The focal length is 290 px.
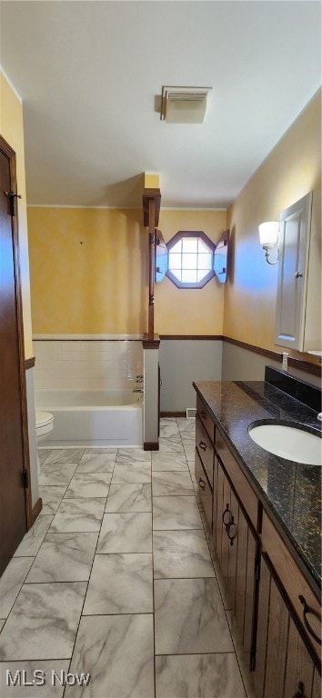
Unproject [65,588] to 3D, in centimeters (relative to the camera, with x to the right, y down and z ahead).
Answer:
(-47, 118, 144)

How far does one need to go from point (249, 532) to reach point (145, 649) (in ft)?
2.37

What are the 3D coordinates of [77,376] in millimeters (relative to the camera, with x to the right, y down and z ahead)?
(-1037, 346, 3646)

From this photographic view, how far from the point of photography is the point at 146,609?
1343mm

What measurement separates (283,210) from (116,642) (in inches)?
96.7

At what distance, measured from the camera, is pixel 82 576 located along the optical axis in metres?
1.50

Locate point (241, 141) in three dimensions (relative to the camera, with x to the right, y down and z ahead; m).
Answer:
(0.58, -1.49, 2.10)

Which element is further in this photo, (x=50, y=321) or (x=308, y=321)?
(x=50, y=321)

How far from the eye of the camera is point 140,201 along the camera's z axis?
10.8 feet

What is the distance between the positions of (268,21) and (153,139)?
980 millimetres

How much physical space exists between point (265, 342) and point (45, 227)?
2.83 metres

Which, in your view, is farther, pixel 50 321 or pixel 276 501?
pixel 50 321

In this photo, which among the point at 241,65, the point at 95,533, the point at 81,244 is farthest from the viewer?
the point at 81,244

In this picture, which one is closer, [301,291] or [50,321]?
[301,291]

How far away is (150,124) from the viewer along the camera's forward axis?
1.92m

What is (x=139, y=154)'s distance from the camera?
2.28 m

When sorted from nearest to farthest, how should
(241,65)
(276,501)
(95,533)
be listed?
(276,501), (241,65), (95,533)

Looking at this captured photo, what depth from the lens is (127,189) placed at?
2.96 m

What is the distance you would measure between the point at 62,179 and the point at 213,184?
56.1 inches

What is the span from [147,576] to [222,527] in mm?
508

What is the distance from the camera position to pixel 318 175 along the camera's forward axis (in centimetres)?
156

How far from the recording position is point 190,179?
2.73m

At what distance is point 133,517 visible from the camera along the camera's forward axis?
6.34 feet
